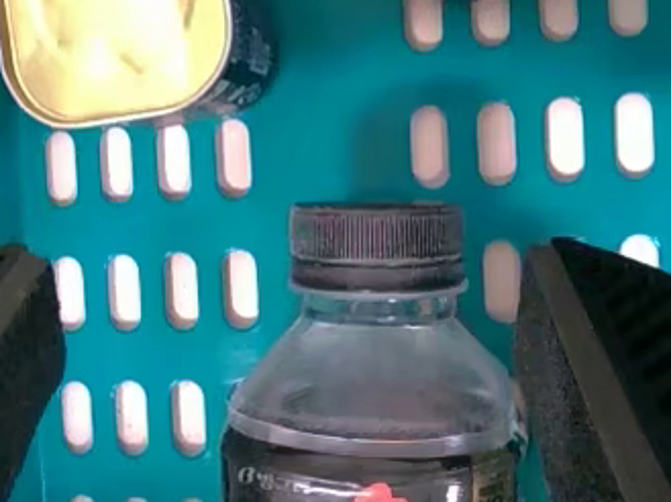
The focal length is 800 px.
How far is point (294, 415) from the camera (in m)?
0.156
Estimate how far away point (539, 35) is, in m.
0.212
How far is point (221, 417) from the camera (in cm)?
23.2
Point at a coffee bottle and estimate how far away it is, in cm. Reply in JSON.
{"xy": [370, 431], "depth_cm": 15.3}
